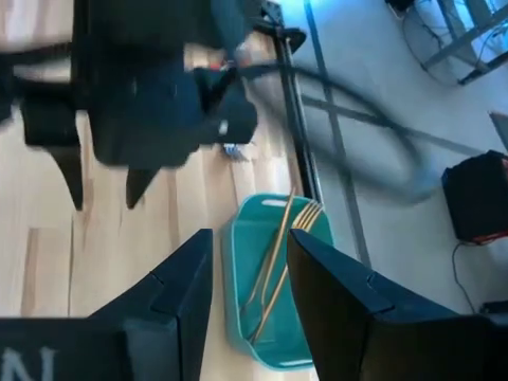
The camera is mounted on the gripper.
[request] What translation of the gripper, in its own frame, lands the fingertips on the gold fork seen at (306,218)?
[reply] Right: 101 mm; down: 152 mm; forward: 343 mm.
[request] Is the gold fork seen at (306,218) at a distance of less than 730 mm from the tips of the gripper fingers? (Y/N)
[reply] Y.
